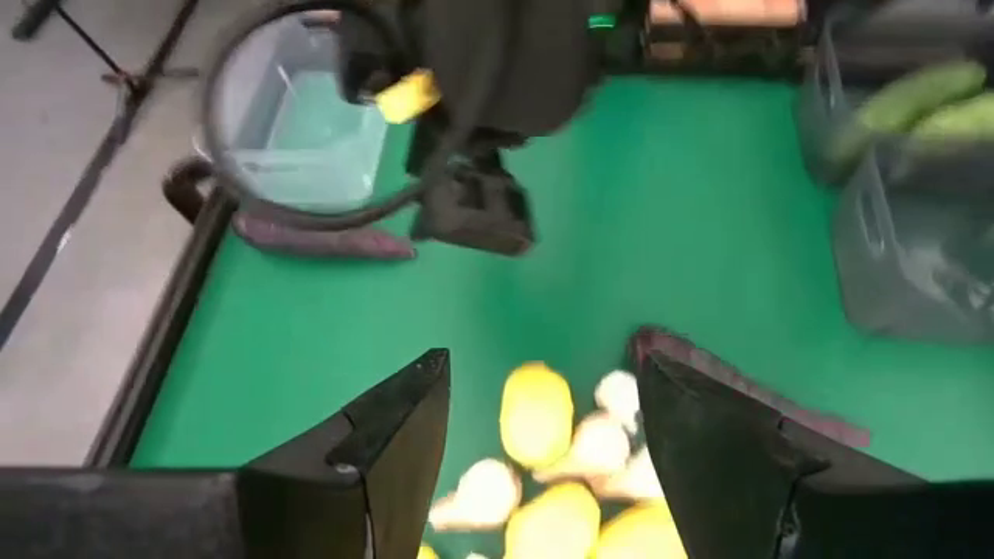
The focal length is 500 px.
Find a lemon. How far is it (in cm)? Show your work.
Location: (536, 410)
Endpoints: (536, 362), (536, 469)
Size in pixels = 469 - 362 = 107 px
True size ≈ 7.2 cm
Distance from the camera = focal length * true size / size in pixels = 500 * 7.2 / 107 = 33.6 cm
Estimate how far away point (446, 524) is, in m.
0.33
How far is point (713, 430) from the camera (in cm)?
8.2
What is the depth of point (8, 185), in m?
1.60
